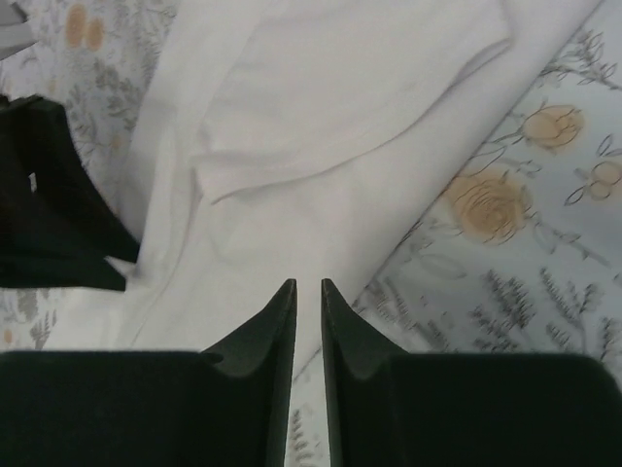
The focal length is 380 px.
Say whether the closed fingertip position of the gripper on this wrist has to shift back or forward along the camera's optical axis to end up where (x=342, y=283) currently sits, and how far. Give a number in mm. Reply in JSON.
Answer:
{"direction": "forward", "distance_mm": 49}

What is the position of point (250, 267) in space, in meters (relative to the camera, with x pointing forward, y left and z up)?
(0.234, 0.037, -0.018)

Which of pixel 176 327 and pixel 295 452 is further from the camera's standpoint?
pixel 176 327

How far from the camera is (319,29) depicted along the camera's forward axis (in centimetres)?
20.3

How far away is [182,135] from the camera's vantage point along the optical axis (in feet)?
0.878

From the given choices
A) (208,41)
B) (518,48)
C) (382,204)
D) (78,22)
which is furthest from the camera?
(78,22)

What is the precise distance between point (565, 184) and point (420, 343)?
89 mm

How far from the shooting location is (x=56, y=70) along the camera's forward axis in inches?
14.75

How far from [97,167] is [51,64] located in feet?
0.474

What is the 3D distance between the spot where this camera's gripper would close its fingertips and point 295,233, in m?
0.069

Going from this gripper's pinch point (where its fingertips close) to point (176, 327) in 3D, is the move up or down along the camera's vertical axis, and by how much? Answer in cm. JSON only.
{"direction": "down", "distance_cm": 4.5}

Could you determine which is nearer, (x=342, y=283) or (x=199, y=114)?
(x=342, y=283)

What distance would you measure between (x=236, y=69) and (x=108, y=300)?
0.221 metres

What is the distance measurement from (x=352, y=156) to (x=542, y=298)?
10.6 cm

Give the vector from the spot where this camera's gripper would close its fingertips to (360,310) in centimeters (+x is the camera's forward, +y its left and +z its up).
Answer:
(4.4, -2.6, -1.8)

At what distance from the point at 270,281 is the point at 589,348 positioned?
0.504 feet

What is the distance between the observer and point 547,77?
0.480ft

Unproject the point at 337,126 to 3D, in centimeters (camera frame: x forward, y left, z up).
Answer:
(19.8, -1.4, 5.8)

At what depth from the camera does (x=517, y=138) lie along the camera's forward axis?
15.2 centimetres

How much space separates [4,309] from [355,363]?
1.811 feet

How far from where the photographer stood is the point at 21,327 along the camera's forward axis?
1.418ft

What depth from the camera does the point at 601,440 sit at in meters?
0.029

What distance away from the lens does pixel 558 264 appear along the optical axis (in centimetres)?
14.5

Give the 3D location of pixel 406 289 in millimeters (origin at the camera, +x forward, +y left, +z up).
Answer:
(179, -45, -24)

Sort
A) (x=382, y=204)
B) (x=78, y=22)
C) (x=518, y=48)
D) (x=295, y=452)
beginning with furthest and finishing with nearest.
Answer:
(x=78, y=22), (x=295, y=452), (x=382, y=204), (x=518, y=48)

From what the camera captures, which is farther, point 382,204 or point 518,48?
point 382,204

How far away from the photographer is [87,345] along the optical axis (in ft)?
1.139
